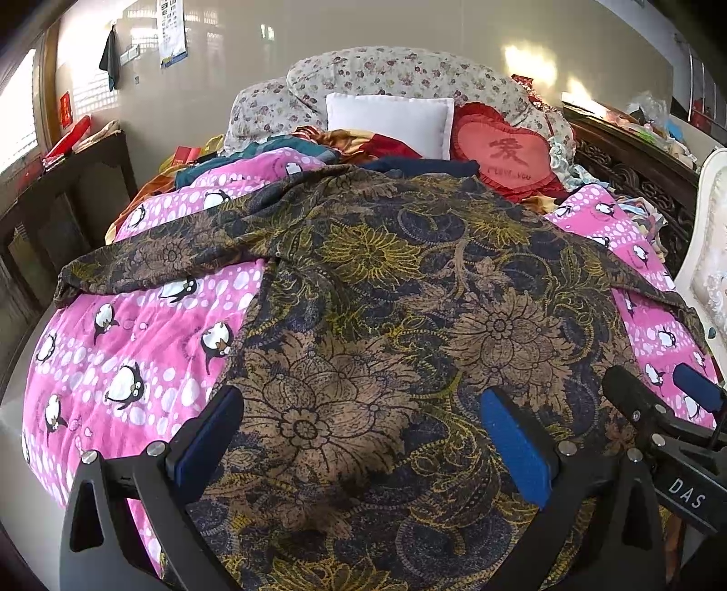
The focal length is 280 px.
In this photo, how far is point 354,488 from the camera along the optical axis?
0.155m

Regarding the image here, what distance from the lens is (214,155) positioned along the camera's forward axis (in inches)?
29.55

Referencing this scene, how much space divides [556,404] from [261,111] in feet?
3.610

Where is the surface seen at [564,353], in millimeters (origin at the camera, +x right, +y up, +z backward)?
(205, -49, -225)

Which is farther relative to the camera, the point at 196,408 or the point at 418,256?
the point at 418,256

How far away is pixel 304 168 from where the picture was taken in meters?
0.485

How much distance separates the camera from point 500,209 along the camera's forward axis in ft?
1.150

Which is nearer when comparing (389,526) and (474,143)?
(389,526)

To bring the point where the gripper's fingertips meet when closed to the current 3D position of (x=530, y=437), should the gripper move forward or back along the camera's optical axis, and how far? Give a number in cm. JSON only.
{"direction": "back", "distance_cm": 6.0}

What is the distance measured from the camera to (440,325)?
24.5 cm

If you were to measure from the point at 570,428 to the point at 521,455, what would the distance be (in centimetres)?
17.4

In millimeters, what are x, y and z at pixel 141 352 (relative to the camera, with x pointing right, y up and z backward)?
(-219, -47, -213)

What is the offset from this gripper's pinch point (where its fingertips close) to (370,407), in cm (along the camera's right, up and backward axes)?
(0.7, -3.8, -6.2)

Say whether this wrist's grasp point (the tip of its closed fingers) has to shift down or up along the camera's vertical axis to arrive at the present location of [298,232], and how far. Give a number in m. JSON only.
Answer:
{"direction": "up", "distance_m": 0.112}

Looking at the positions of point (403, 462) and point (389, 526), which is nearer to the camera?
point (389, 526)

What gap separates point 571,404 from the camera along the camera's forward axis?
188 millimetres

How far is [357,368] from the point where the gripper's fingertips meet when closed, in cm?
9.2

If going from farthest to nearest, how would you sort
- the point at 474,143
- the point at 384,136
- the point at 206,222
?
1. the point at 474,143
2. the point at 384,136
3. the point at 206,222

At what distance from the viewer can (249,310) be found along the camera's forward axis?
23.5 cm

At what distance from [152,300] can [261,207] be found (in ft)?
0.578

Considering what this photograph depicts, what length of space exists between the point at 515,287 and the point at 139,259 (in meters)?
0.459

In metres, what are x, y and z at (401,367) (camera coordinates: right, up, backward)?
(0.032, -0.049, -0.217)

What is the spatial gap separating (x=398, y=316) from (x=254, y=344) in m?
0.129

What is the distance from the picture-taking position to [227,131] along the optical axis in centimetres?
83.9

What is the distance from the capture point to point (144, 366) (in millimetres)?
201

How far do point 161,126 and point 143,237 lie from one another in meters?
1.402

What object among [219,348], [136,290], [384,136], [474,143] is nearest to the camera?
[219,348]
